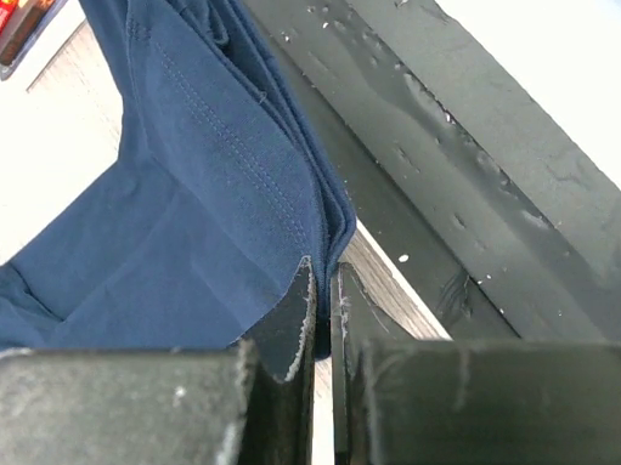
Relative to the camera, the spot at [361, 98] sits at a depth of 34 centimetres.
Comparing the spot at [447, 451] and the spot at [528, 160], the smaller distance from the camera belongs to the spot at [447, 451].
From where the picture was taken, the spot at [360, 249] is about 34 centimetres away.
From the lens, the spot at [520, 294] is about 30 centimetres away.
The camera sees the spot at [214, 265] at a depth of 34 centimetres.
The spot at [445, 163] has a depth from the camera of 32 centimetres.
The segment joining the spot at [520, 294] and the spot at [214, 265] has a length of 21 centimetres.
